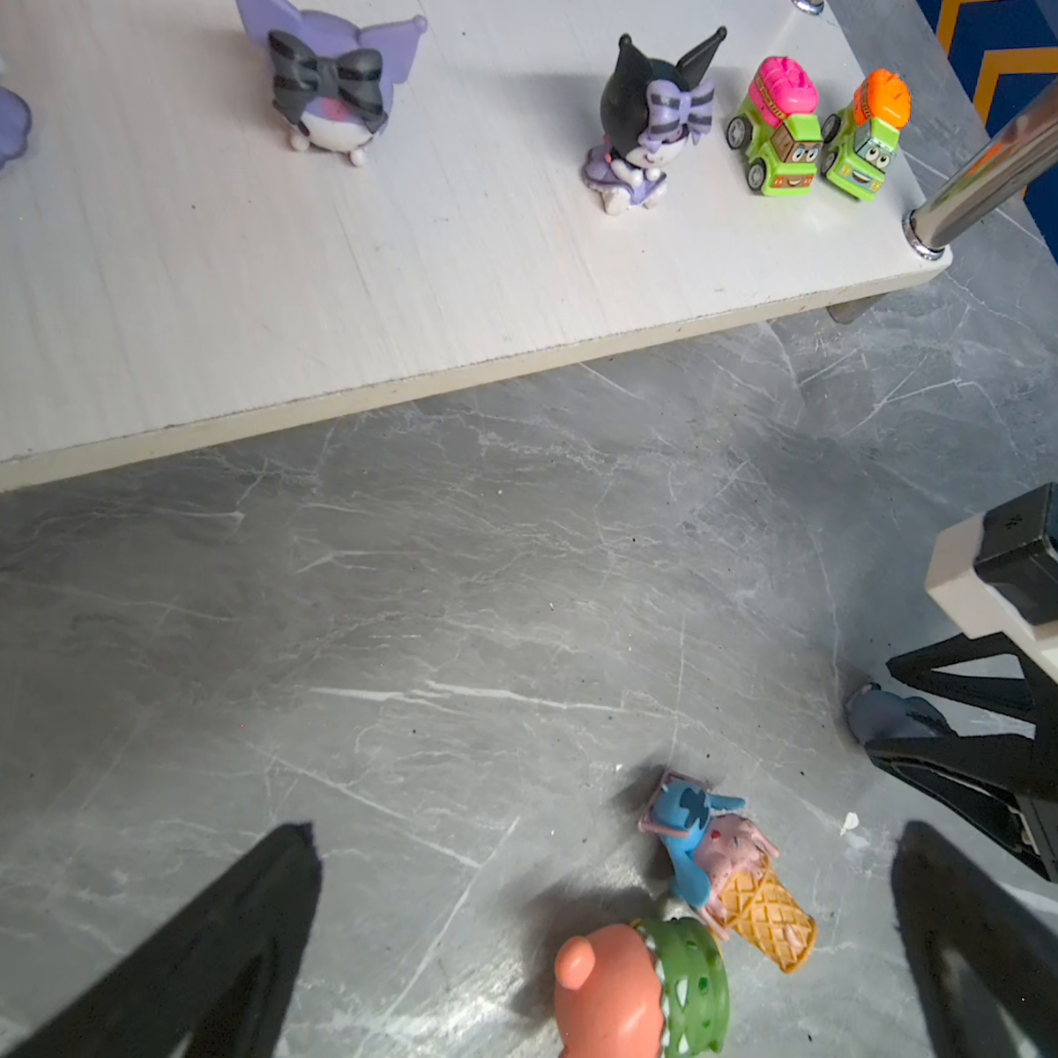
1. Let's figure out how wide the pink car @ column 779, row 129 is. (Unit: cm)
4.5 centimetres
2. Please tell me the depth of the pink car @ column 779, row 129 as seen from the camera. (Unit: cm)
26.9 centimetres
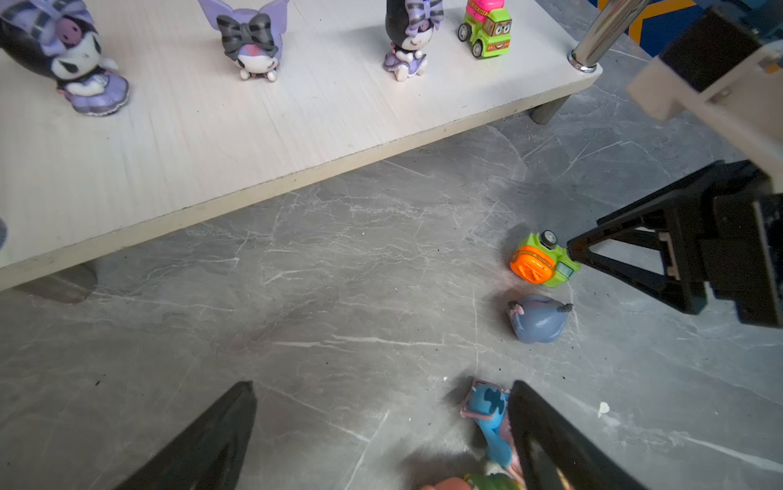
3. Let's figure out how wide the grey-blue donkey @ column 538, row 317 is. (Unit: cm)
4.2 centimetres
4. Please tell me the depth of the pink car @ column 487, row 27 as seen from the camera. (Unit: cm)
23.5 centimetres
